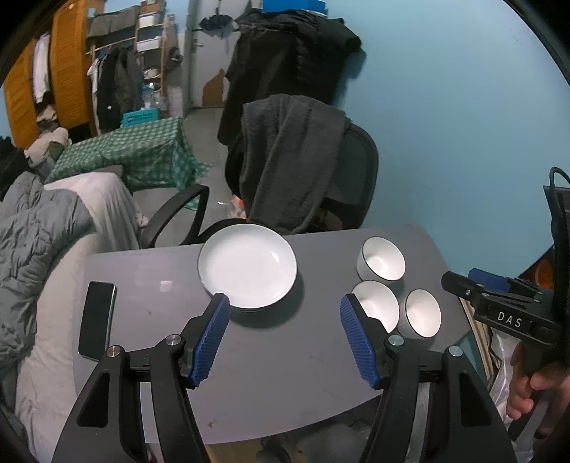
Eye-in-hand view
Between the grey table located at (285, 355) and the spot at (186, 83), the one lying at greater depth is the spot at (186, 83).
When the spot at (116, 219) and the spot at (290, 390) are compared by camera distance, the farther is the spot at (116, 219).
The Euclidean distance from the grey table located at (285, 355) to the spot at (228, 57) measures 106.8 inches.
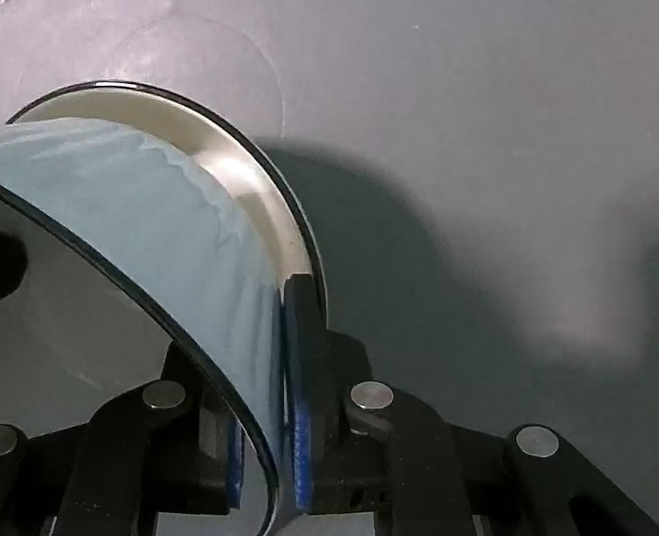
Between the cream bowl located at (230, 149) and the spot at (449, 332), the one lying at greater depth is the spot at (449, 332).
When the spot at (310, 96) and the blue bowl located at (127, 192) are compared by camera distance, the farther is the spot at (310, 96).
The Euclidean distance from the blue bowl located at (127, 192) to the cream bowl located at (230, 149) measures 2.0 inches.
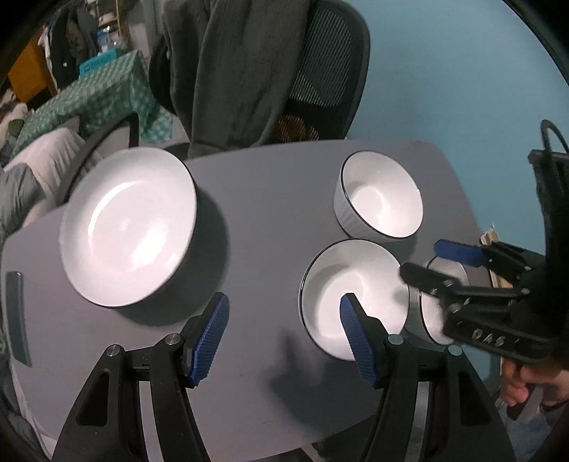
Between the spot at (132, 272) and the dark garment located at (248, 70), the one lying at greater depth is the dark garment located at (248, 70).
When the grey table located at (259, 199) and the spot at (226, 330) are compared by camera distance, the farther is the grey table located at (259, 199).
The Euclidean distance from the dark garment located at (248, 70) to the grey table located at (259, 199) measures 9.6 inches.
